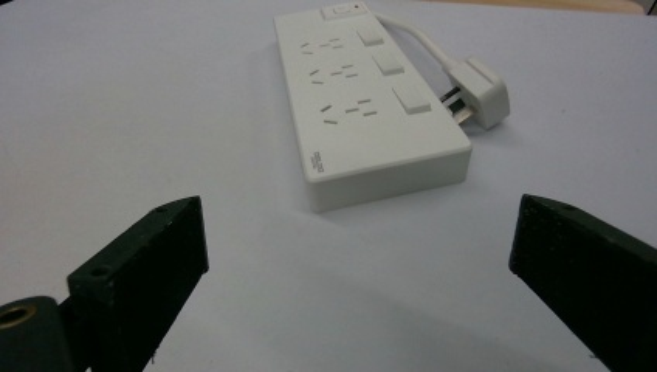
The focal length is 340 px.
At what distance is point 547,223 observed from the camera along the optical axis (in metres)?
0.08

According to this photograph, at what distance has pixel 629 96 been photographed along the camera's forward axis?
21.9 cm

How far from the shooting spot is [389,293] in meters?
0.15

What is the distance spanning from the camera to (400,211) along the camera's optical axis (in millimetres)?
175

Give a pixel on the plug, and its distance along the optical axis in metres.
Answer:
(479, 93), 0.186 metres

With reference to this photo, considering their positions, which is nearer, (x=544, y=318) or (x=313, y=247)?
(x=544, y=318)

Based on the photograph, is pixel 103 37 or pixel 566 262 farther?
pixel 103 37

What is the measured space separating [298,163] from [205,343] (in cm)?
10.9

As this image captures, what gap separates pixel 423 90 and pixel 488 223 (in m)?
0.09

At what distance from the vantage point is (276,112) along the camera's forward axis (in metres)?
0.25

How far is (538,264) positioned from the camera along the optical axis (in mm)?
86

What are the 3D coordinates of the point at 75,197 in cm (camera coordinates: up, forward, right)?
(-0.7, 20.7, -15.6)

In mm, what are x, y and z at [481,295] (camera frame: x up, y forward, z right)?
(-46, 142, 65)

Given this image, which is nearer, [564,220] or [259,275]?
[564,220]

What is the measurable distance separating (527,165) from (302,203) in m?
0.13

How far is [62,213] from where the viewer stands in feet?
0.65

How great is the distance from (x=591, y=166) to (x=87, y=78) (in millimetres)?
403

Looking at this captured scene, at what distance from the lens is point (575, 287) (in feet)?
0.25
